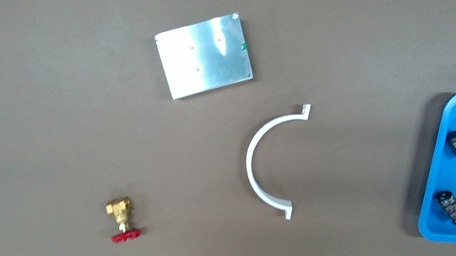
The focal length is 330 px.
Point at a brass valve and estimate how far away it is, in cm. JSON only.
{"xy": [121, 217], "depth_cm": 57.2}
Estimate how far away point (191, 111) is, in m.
0.56
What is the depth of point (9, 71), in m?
0.53
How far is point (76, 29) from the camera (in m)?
0.52
